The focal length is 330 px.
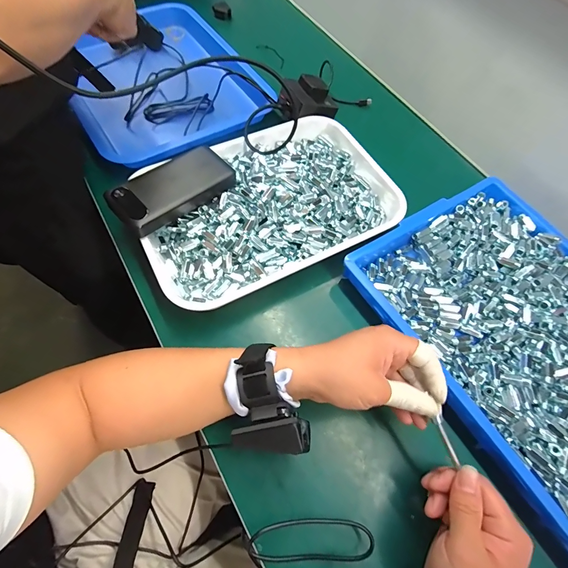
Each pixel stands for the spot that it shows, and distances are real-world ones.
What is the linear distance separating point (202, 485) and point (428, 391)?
322 mm

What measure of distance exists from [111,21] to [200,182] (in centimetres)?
19.9

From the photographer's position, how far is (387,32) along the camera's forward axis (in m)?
0.670

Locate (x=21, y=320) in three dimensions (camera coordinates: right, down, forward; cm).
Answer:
(-94.3, 13.1, 117.1)

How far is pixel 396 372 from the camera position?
1.065 feet

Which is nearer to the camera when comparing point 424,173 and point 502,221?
point 502,221

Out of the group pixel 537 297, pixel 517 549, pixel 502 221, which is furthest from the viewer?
pixel 502 221

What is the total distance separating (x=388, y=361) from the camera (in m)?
0.296

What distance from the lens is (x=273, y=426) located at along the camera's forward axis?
11.28 inches

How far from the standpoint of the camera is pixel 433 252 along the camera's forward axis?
0.446 m

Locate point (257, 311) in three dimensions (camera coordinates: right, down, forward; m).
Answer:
(-0.035, 0.036, 0.427)

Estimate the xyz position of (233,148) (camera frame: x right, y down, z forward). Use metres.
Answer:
(-0.077, -0.205, 0.491)

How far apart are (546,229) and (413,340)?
31.3cm

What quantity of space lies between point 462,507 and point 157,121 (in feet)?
2.116

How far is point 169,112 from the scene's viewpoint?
1.818 feet

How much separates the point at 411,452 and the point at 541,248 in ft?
1.047

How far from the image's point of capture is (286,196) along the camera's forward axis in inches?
17.45

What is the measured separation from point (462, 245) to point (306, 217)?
0.224 meters

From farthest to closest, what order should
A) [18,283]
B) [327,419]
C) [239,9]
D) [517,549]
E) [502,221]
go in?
[18,283], [239,9], [502,221], [327,419], [517,549]

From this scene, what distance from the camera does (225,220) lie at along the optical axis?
0.429 m

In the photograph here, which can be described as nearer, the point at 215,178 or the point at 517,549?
the point at 517,549

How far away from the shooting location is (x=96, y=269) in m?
0.602

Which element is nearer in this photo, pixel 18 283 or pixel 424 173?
pixel 424 173
